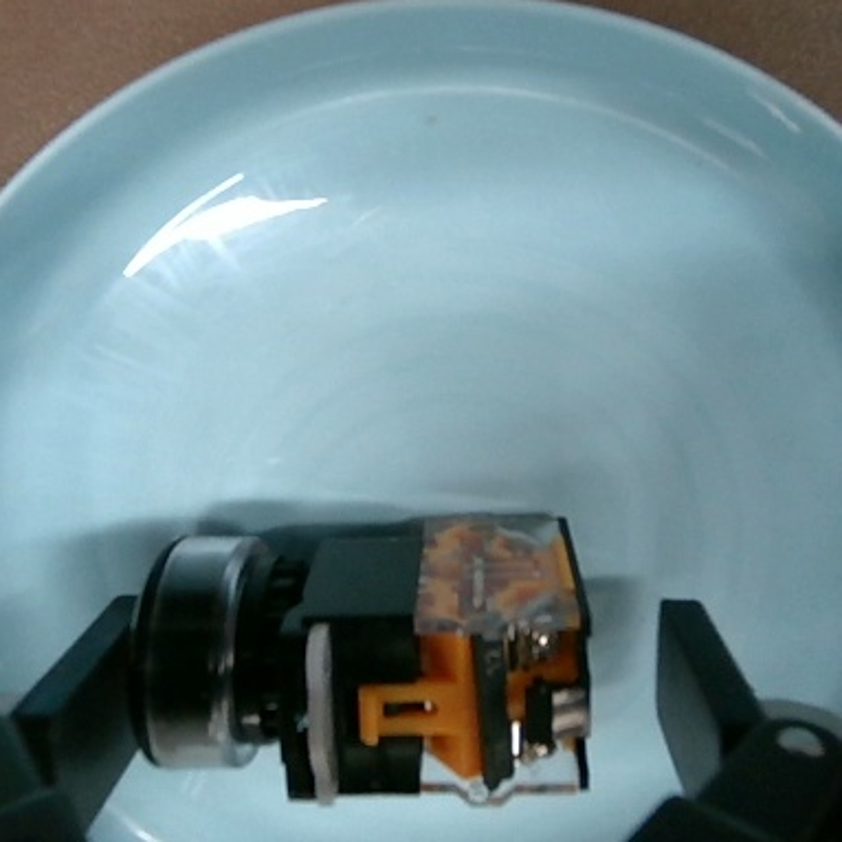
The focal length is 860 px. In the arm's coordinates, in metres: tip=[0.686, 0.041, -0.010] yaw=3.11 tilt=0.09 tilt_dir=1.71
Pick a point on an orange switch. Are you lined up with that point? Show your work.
Orange switch: pixel (434, 669)
Going straight down, the gripper lands at: (408, 645)
Gap right in the image ≈ 0.006 m
Gap up in the image ≈ 0.021 m, after correcting for the viewing angle (in raw pixels, the point is below the landing spot)
Image right, in the arm's axes = (cos(yaw), sin(yaw)) = (cos(3.11), sin(3.11)) = (-1.000, 0.032)
Image up, in the arm's axes = (-sin(yaw), cos(yaw)) = (-0.032, -1.000)
Move = gap right × image right + gap up × image up = 0.006 × (-1.000, 0.032) + 0.021 × (-0.032, -1.000) = (-0.007, -0.021) m
New position = tip + move = (0.686, 0.041) + (-0.007, -0.021) = (0.679, 0.020) m
Length of the move = √((-0.007)² + (-0.021)²) = 0.022 m
Lined up (within 0.02 m)? 0.022 ≥ 0.02, so no
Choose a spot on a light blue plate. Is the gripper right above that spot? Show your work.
Light blue plate: pixel (475, 271)
Going straight down, the gripper lands at: (408, 645)
Gap right in the image ≈ 0.015 m
Gap up in the image ≈ 0.075 m
Image right, in the arm's axes = (cos(yaw), sin(yaw)) = (cos(3.11), sin(3.11)) = (-1.000, 0.032)
Image up, in the arm's axes = (-sin(yaw), cos(yaw)) = (-0.032, -1.000)
Move = gap right × image right + gap up × image up = 0.015 × (-1.000, 0.032) + 0.075 × (-0.032, -1.000) = (-0.017, -0.075) m
New position = tip + move = (0.686, 0.041) + (-0.017, -0.075) = (0.669, -0.034) m
Length of the move = √((-0.017)² + (-0.075)²) = 0.077 m
Lined up (within 0.02 m)? 0.077 ≥ 0.02, so no
